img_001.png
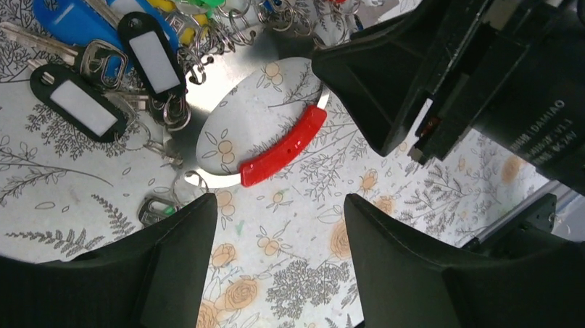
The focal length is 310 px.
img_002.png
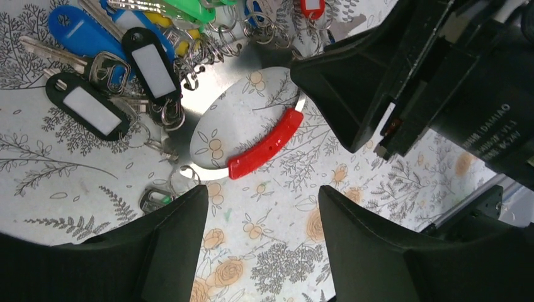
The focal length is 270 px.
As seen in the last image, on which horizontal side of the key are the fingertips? right
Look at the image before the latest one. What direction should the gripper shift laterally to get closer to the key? left
